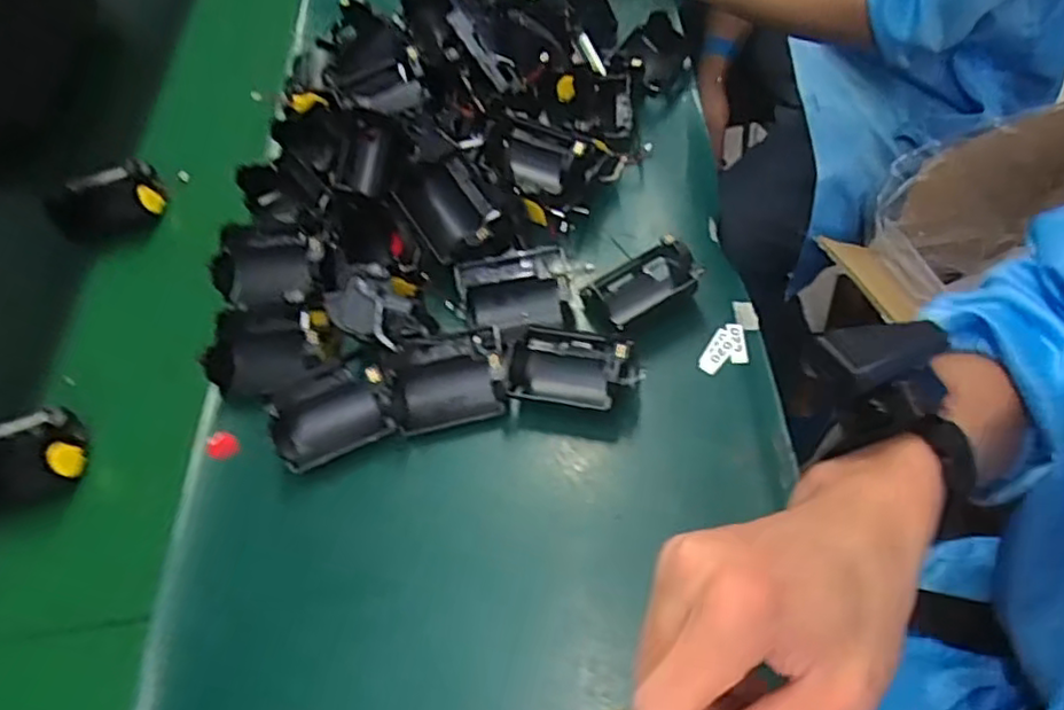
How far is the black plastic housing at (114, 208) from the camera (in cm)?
58.1
